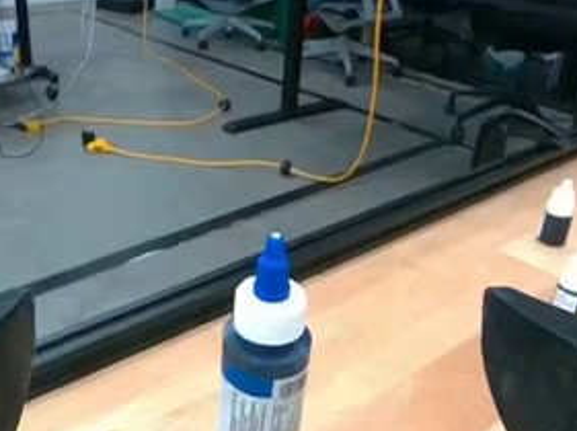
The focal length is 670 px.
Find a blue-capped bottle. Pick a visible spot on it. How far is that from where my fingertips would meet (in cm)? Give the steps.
Where the fingertips would meet: pixel (262, 322), depth ≈ 11.0 cm
Blue-capped bottle: pixel (265, 335), depth ≈ 24.4 cm
Forward = object depth - fingertip depth = 24.4 - 11.0 = 13.4 cm
Right of the fingertips ≈ 1.4 cm
Down from the fingertips ≈ 2.8 cm
Straight-line distance = sqrt(forward^2 + right^2 + down^2) = sqrt(13.4^2 + 1.4^2 + 2.8^2) = 13.8 cm
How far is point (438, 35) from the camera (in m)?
3.520
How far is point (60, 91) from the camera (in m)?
3.332
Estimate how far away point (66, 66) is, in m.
3.663
